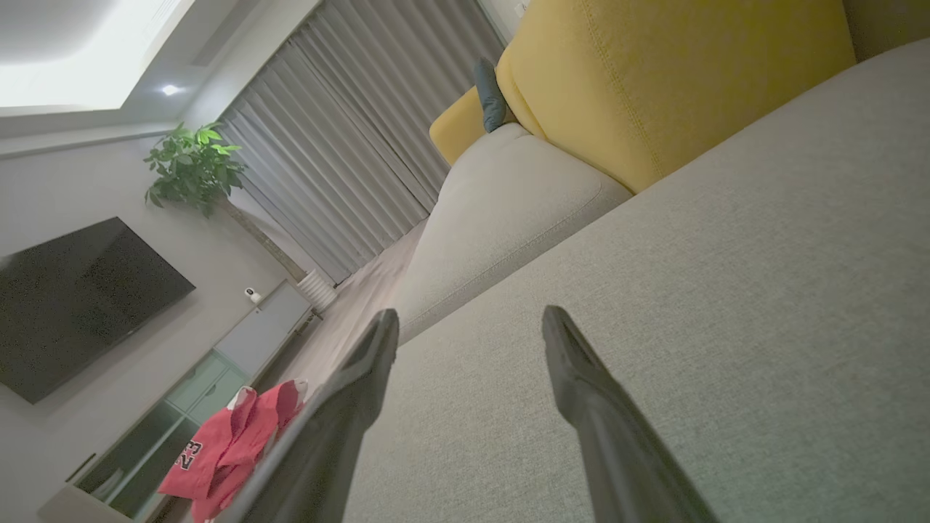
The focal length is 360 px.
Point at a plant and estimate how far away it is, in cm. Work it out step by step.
Pixel: (193, 163)
Edge pixels: (155, 204), (225, 142)
Size in pixels = sqrt((225 - 155)^2 + (204 - 142)^2) = 94 px
True size ≈ 79.4 cm
Depth = focal length * true size / size in pixels = 360 * 79.4 / 94 = 304.1 cm
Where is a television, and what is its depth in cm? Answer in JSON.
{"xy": [80, 298], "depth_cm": 206.8}
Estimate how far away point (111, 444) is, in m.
1.691
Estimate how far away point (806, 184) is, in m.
0.249
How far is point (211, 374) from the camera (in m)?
2.221
